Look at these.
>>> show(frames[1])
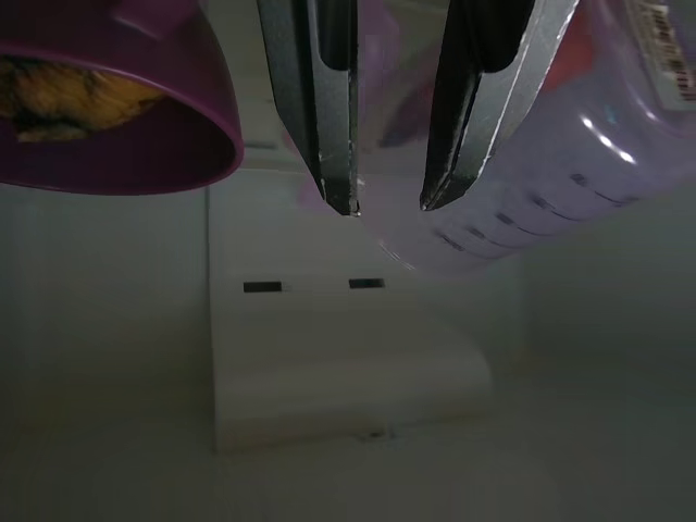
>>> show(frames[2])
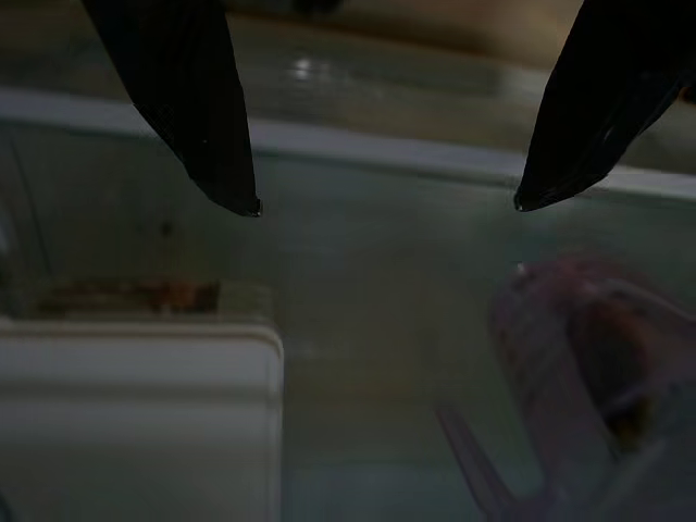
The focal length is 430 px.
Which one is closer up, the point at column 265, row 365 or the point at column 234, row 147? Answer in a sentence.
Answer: I'd say the point at column 234, row 147.
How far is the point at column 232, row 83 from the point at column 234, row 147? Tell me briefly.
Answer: Somewhere around 12 millimetres.
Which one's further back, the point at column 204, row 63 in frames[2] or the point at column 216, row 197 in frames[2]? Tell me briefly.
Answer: Farther: the point at column 216, row 197 in frames[2]
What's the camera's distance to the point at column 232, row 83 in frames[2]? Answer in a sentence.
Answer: It's roughly 81 millimetres from the lens.
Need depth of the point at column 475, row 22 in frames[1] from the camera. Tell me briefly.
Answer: 67 millimetres, roughly.
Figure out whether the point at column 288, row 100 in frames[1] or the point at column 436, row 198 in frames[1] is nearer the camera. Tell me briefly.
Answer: Looks like the point at column 288, row 100 in frames[1].
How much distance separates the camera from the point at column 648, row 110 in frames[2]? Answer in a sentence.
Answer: That's 72 millimetres.
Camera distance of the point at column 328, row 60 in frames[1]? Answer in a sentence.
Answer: The point at column 328, row 60 in frames[1] sits about 66 millimetres away.
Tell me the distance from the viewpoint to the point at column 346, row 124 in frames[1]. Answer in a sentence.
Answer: I'd say 75 millimetres.
